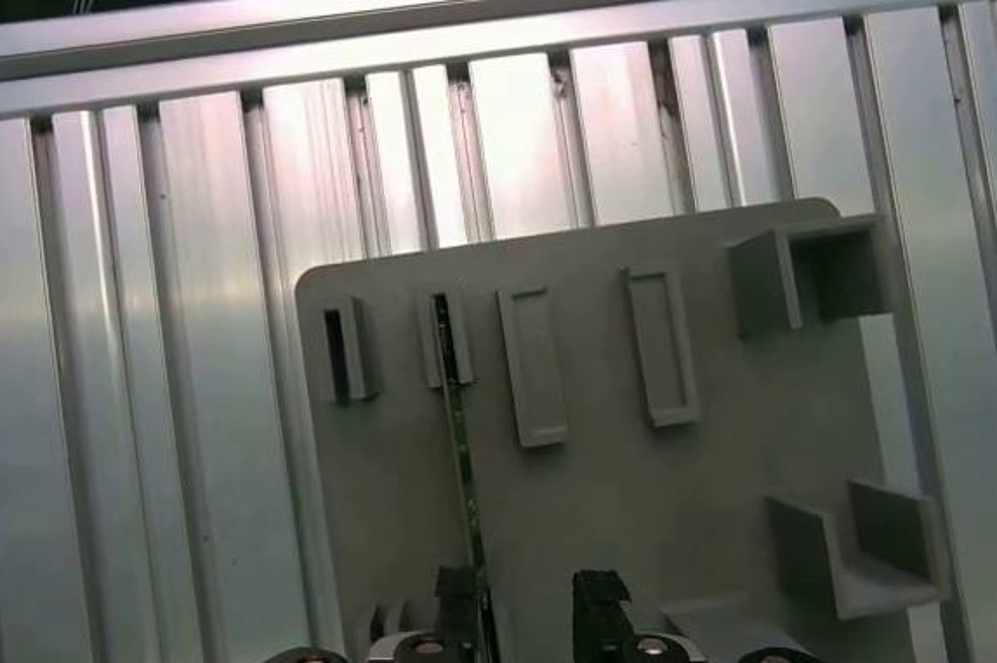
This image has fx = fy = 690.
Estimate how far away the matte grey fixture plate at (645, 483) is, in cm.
25.5
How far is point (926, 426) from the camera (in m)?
0.264
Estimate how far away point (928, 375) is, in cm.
26.5
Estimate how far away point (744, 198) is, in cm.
26.5
